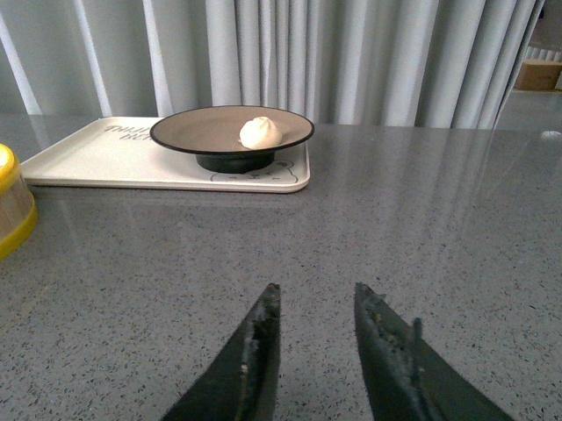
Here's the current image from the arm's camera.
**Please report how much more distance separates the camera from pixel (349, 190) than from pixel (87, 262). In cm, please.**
About 13.2 cm

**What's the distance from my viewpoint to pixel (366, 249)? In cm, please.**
About 33.2 cm

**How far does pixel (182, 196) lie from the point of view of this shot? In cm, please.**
About 41.8 cm

